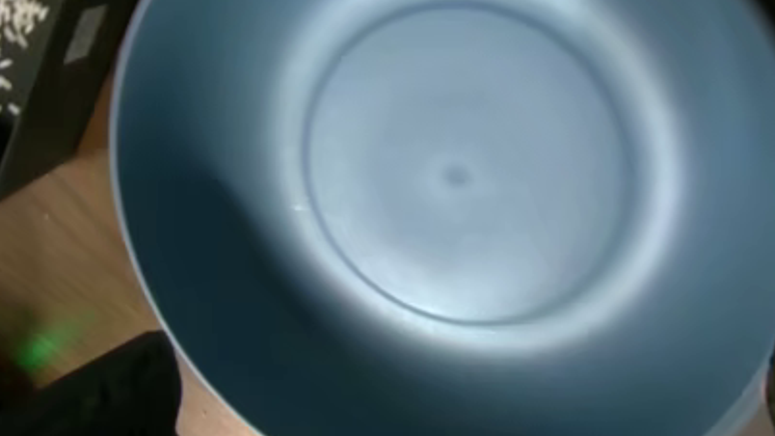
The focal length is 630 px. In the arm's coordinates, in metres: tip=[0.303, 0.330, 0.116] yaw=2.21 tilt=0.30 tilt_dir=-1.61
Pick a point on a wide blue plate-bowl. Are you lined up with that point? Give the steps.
Wide blue plate-bowl: at (467, 168)
Where the gripper would land: (545, 171)
Error right in the picture ≈ -0.028 m
Error up in the picture ≈ -0.002 m
Picture right, in the arm's axes = (cos(yaw), sin(yaw)) = (cos(2.21), sin(2.21)) = (-0.597, 0.803)
Picture up, in the arm's axes = (-sin(yaw), cos(yaw)) = (-0.803, -0.597)
Move = error right × picture right + error up × picture up = -0.028 × (-0.597, 0.803) + (-0.002) × (-0.803, -0.597) = (0.018, -0.021) m
New position = tip + move = (0.303, 0.330) + (0.018, -0.021) = (0.321, 0.309) m
Length of the move = √(0.018² + (-0.021)²) = 0.028 m
Lined up (within 0.02 m)? 0.028 ≥ 0.02, so no
